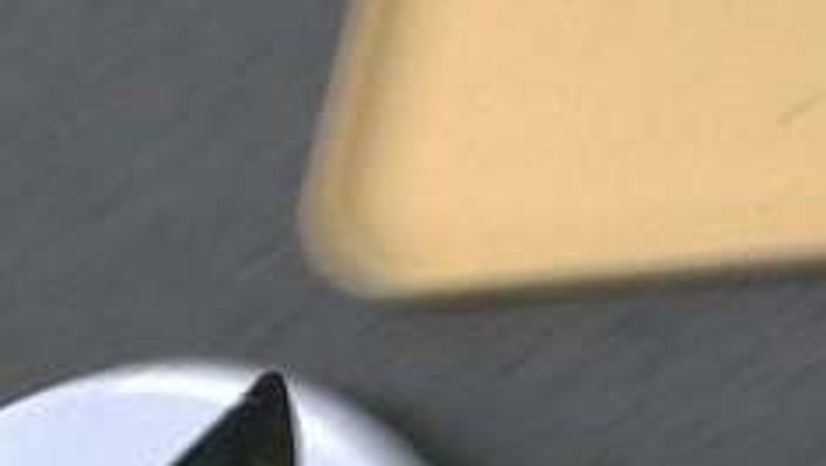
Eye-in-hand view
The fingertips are 16 cm off the table.
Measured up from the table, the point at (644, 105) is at 0 cm.
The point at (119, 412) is 3 cm above the table.
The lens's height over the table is 25 cm.
